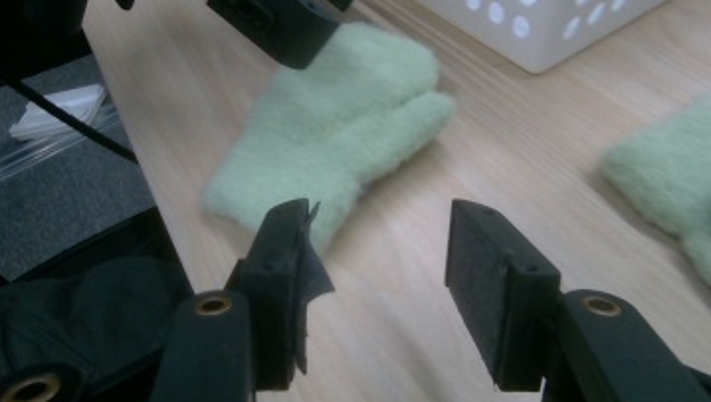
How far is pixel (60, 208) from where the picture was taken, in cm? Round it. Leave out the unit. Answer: 101
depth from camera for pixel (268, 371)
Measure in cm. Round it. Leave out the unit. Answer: 7
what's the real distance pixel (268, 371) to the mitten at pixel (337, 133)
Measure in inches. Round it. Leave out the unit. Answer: 4
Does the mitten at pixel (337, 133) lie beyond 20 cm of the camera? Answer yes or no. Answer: no
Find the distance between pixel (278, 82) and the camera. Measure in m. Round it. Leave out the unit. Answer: 0.18
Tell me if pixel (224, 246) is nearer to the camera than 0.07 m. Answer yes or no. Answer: no
